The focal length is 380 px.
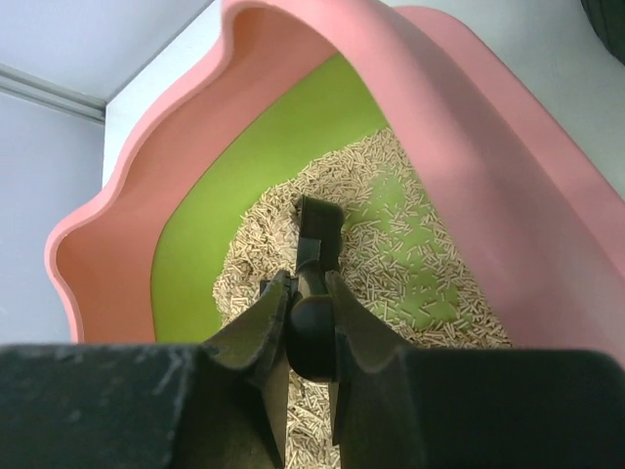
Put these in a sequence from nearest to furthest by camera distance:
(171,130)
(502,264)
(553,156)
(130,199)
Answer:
1. (502,264)
2. (553,156)
3. (171,130)
4. (130,199)

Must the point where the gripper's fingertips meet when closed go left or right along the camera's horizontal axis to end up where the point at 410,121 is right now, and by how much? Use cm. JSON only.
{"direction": "right", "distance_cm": 2.6}

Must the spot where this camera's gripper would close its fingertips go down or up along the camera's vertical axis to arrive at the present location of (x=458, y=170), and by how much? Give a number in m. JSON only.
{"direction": "up", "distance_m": 0.033}

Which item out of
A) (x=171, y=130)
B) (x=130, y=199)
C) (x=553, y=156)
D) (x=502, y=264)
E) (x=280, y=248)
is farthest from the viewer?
(x=280, y=248)

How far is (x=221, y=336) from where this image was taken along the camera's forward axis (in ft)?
0.282

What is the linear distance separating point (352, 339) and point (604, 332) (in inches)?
2.07

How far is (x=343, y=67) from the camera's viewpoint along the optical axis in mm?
205

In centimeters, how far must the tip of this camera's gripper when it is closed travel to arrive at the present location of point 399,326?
10.2

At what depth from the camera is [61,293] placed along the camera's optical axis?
22.2 cm

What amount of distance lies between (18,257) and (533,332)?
0.670 m

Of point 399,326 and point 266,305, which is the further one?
point 399,326

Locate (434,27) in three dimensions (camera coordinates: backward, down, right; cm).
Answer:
(-16.2, -9.0, 5.2)

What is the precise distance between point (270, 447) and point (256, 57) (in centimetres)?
15.4

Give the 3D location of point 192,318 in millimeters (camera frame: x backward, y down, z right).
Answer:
(-303, 65, -97)

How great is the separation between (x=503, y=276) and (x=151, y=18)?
567 millimetres

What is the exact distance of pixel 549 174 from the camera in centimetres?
12.7

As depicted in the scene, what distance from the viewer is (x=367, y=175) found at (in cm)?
26.4

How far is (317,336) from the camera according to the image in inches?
3.91

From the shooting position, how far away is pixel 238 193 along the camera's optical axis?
28.6 centimetres

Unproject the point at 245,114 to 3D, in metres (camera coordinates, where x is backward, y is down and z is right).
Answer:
(-0.222, -0.071, -0.040)

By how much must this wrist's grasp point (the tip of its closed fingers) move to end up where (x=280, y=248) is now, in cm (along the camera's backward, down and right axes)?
(-12.7, -0.9, -2.3)

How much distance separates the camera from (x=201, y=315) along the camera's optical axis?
0.310 metres

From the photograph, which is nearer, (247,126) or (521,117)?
(521,117)

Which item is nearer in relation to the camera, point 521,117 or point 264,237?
point 521,117

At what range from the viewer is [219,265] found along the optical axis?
0.326 meters

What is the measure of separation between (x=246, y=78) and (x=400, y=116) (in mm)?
111

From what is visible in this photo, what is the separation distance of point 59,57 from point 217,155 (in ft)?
1.565
